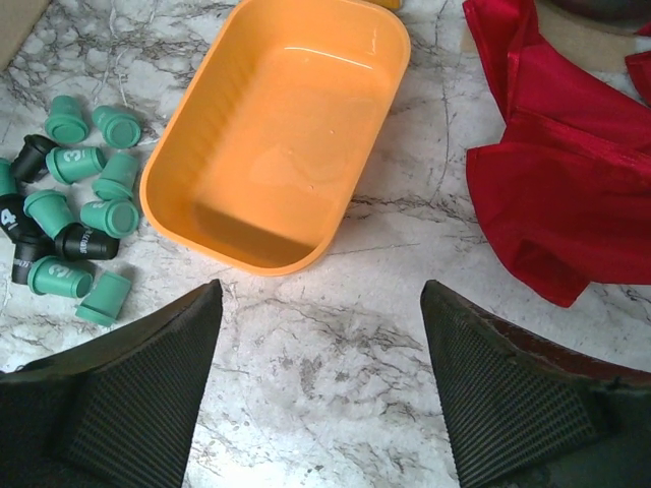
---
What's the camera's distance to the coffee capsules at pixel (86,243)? 13.8 inches
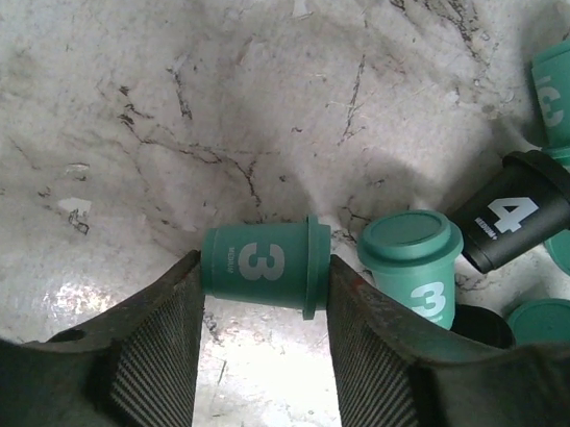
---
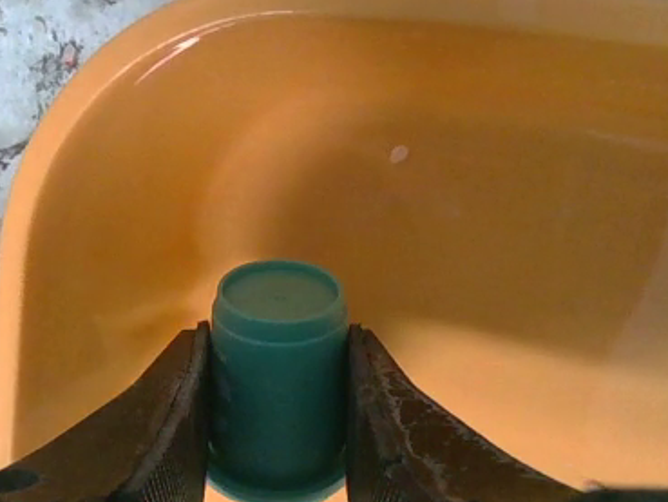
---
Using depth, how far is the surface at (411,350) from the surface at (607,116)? 2.5 inches
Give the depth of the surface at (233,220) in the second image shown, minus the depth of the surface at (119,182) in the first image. -8.1 inches
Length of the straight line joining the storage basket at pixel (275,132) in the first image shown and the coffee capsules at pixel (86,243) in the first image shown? 7.7 inches
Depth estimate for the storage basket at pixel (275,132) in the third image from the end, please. 15.0 inches
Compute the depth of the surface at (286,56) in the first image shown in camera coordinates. 15.7 inches
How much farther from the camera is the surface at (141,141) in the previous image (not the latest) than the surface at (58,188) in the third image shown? 1.1 inches
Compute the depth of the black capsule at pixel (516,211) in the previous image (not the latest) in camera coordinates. 5.7 inches
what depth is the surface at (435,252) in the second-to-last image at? 5.3 inches
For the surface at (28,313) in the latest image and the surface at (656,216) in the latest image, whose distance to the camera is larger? the surface at (656,216) in the latest image
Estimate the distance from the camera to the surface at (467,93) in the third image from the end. 14.6 inches
